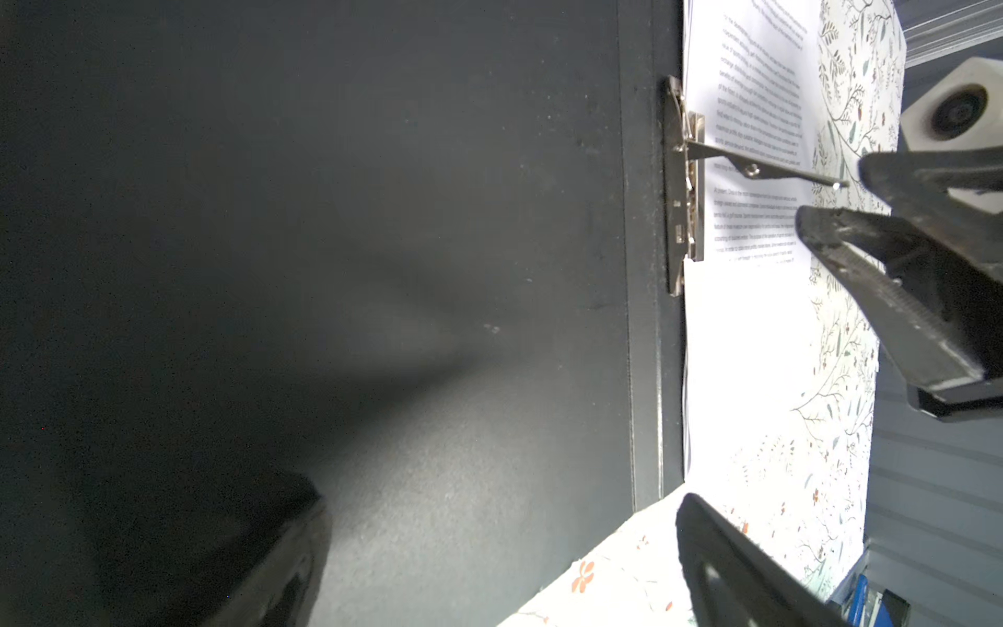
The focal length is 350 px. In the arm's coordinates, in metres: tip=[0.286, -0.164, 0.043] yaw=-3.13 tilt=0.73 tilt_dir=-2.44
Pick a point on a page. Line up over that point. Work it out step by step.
Page: at (750, 81)
Spot straight below the gripper: (452, 476)
Offset right in the image ≈ 0.220 m
Offset up in the image ≈ 0.189 m
Image right, in the arm's axes = (cos(yaw), sin(yaw)) = (cos(-3.13), sin(-3.13)) = (-1.000, -0.012)
Image up, in the arm's axes = (-sin(yaw), cos(yaw)) = (0.012, -1.000)
Move = offset right * image right + offset up * image up = 0.220 * (-1.000, -0.012) + 0.189 * (0.012, -1.000) = (-0.218, -0.192) m
New position = tip + move = (0.286, -0.164) + (-0.218, -0.192) = (0.068, -0.356) m
Length of the move = sqrt((-0.218)^2 + (-0.192)^2) = 0.290 m
Lined up to begin with (within 0.02 m)? 0.290 >= 0.02, so no
